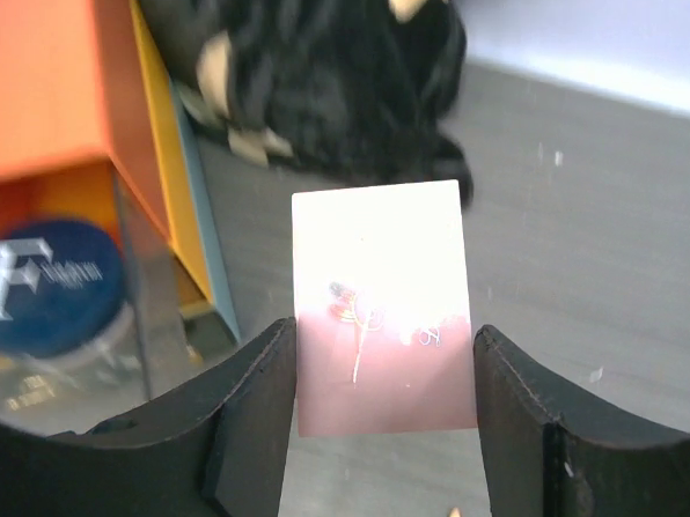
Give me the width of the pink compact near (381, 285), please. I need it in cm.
5cm
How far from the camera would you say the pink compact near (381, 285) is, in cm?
14cm
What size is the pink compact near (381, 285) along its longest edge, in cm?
7cm
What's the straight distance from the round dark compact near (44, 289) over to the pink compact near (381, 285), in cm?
15cm
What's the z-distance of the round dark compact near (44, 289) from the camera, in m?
0.20m
